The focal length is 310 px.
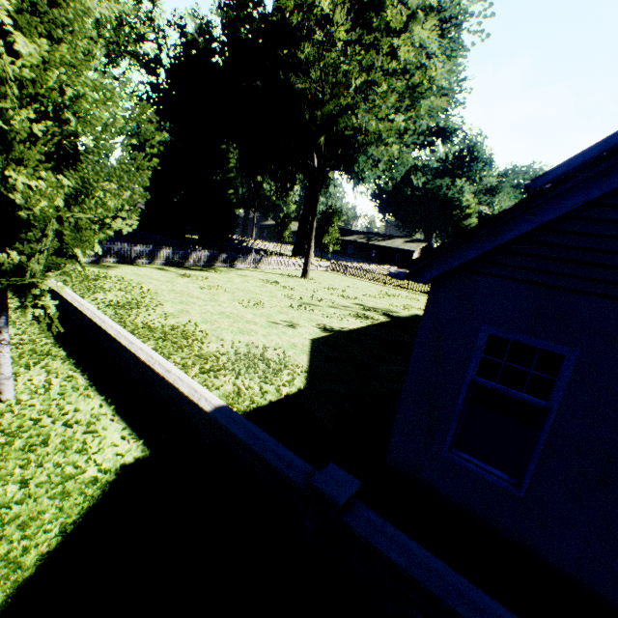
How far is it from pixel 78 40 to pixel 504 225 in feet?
21.0

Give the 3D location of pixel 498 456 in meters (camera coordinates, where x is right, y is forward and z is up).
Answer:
(3.82, 6.23, -2.97)

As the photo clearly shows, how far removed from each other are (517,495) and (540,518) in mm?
316

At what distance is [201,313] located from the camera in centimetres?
1224

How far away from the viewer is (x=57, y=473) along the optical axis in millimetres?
4086

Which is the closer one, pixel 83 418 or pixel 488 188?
pixel 83 418

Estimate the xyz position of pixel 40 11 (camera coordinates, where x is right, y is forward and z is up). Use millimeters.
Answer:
(-3553, 4082, 3935)

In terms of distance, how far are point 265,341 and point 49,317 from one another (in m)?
6.27

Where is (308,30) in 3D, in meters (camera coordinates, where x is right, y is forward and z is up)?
(-0.04, 25.88, 23.33)

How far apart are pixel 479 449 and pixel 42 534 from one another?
7061mm

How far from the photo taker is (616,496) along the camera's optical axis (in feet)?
11.4

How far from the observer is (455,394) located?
14.7ft

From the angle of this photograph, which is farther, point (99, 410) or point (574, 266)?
point (99, 410)

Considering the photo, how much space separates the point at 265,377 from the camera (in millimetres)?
7746

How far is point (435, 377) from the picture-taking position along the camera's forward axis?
4625 millimetres

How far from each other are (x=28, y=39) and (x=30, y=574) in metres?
6.12

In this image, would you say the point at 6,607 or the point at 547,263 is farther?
the point at 547,263

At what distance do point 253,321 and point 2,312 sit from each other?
7.91 metres

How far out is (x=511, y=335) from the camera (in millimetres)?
3984

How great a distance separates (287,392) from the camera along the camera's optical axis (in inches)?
278

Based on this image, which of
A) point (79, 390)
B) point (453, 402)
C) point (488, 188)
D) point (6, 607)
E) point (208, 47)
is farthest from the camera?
point (488, 188)

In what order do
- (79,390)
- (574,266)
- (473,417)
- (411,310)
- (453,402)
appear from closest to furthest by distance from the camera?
(574,266)
(453,402)
(79,390)
(473,417)
(411,310)

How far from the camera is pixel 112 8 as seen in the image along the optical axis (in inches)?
184
